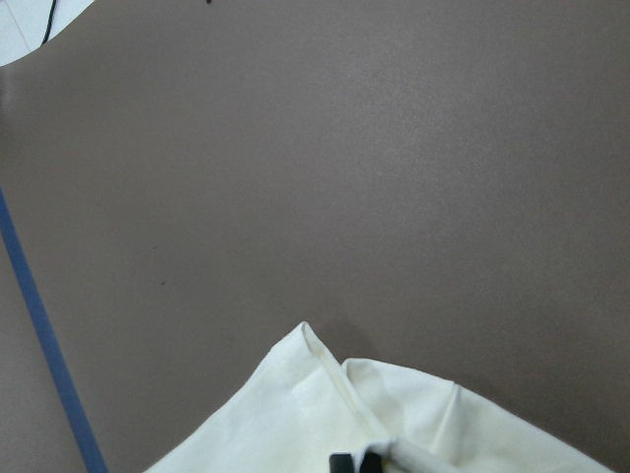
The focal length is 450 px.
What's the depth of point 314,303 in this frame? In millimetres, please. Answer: About 210 mm from the camera.
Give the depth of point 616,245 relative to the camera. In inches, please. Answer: 7.0 in, roughly.
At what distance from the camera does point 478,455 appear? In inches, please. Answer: 6.6 in, roughly.
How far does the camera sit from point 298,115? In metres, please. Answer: I'd estimate 0.242 m.
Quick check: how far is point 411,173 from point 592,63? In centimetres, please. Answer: Straight line: 9.1 cm.
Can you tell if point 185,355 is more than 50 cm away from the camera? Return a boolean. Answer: false
